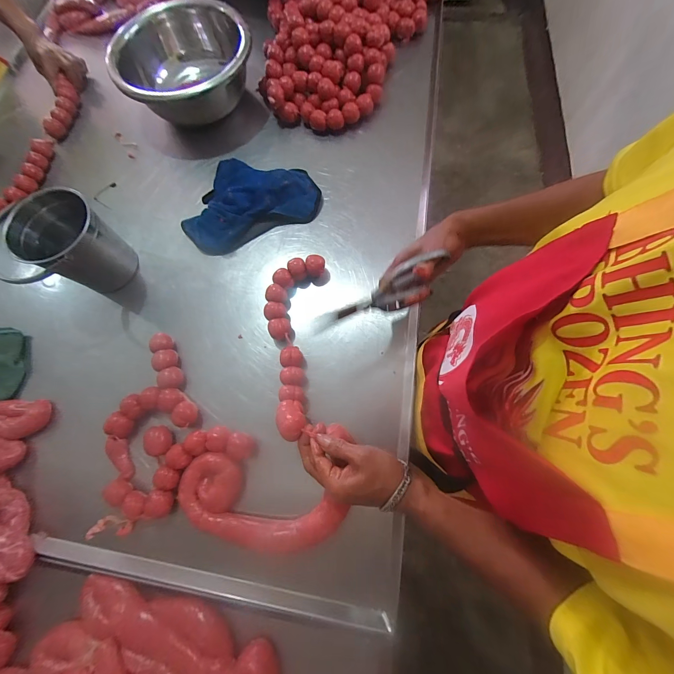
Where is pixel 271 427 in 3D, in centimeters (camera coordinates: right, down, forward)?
(-10.8, 14.9, 50.4)

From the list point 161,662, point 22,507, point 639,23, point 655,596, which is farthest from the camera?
point 639,23

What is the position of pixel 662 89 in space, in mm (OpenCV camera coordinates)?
(1158, -879, 1091)

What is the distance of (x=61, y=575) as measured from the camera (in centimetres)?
46.2

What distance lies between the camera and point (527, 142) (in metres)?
1.575

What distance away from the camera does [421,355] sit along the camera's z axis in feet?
1.532

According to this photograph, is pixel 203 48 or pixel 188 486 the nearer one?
pixel 188 486

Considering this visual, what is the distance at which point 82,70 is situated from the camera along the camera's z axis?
723 mm

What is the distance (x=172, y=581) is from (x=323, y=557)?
207 mm

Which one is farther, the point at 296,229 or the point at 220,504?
the point at 296,229

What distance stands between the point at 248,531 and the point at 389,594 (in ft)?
0.691

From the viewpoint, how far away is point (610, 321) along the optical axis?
0.604 feet

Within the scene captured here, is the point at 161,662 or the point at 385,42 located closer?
the point at 161,662

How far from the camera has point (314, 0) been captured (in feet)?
2.151

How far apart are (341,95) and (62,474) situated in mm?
865

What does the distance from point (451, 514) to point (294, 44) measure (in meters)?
0.880

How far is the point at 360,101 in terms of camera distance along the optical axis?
0.634 meters

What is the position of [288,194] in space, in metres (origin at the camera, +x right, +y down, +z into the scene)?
(-0.093, -0.278, 0.597)

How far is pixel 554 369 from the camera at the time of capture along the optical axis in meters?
0.217

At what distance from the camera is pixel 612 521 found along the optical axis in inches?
6.29

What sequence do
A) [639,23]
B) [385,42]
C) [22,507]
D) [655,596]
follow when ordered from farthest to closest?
[639,23] > [385,42] > [22,507] > [655,596]

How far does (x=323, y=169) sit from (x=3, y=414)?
706mm

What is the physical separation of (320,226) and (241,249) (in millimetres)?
157
